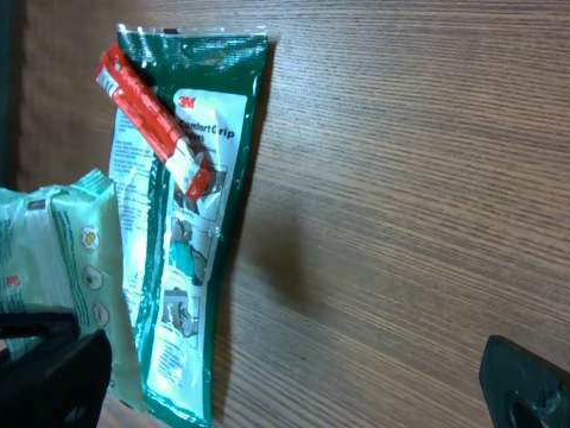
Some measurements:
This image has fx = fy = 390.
If the pale green wipes packet seen at 44,251 gets picked up only if it is not closer to the camera than the red stick packet seen at 151,119, does the pale green wipes packet seen at 44,251 get picked up?
A: yes B: no
Answer:
B
If a cursor that belongs on the pale green wipes packet seen at 44,251 sat on the red stick packet seen at 151,119 instead, which way would it be off, right or left?
A: right B: left
Answer:
A
If the arm must stay on the far side of the red stick packet seen at 151,119 from the pale green wipes packet seen at 44,251, which side of the red stick packet seen at 151,119 should it be on, left or right?
A: right B: left
Answer:
A
Would the red stick packet seen at 151,119 need a longer hook than the pale green wipes packet seen at 44,251 to pull it in to the camera?
A: yes B: no
Answer:
A
Sweeping your gaze down the frame from its upper edge, which would you notice first, the red stick packet seen at 151,119 or the pale green wipes packet seen at 44,251?
A: the pale green wipes packet B: the red stick packet
Answer:
B
